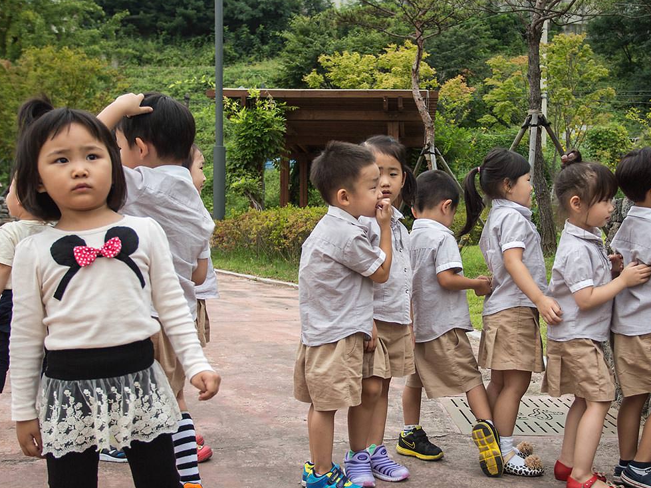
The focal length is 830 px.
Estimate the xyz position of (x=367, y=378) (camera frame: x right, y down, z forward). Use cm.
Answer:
(18, 57, 350)

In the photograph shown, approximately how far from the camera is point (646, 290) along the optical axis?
3.33m

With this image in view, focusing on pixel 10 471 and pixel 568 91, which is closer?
pixel 10 471

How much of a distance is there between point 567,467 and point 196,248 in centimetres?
183

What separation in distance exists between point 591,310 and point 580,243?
0.29 metres

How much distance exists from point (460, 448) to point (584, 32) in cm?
3034

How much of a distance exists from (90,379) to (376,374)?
4.62 feet

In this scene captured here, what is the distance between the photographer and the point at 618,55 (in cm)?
2899

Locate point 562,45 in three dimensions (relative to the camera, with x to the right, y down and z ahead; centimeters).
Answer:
(520, -435, 1792)

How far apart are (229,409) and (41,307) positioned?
2519 millimetres

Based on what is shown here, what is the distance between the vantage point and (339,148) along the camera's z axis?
338cm

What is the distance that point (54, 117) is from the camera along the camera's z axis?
235 cm

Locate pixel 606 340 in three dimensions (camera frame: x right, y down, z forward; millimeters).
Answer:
(1180, 404, 3385)

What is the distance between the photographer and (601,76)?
19.0m

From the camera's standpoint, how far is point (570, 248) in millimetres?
3421

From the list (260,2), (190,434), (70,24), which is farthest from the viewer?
(260,2)

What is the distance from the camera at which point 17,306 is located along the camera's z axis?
2338 mm

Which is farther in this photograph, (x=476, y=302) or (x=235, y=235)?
(x=235, y=235)

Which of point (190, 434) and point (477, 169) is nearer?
point (190, 434)

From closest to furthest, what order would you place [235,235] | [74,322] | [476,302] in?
[74,322], [476,302], [235,235]

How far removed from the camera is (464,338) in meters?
3.73

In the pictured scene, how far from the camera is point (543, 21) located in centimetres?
1264

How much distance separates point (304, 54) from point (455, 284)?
2434 cm
